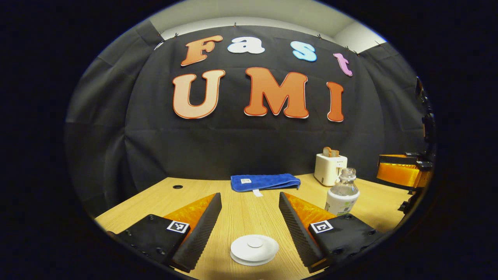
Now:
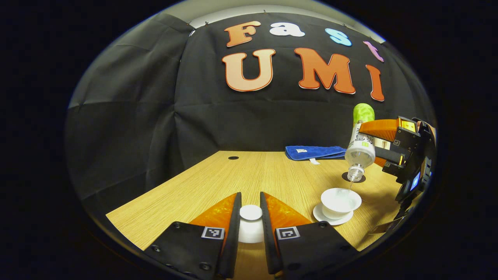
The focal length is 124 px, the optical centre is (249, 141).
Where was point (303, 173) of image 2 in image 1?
[240, 207]
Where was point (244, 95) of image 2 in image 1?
[188, 122]
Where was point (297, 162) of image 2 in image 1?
[239, 194]
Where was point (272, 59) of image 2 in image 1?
[219, 82]
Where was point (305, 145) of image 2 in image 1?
[252, 174]
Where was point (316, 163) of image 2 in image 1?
[259, 195]
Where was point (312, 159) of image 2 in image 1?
[255, 190]
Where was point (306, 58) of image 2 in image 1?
[257, 79]
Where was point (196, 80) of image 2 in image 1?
[147, 103]
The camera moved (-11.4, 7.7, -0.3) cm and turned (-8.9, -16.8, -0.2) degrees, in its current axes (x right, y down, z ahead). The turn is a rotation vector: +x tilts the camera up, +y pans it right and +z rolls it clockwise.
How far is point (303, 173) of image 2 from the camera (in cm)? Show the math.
In image 1: (240, 207)
Lens distortion: too large to triangulate
Estimated depth ≈ 41.8 cm
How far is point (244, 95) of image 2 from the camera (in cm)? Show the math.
In image 1: (188, 122)
Lens distortion: too large to triangulate
Estimated depth ≈ 64.4 cm
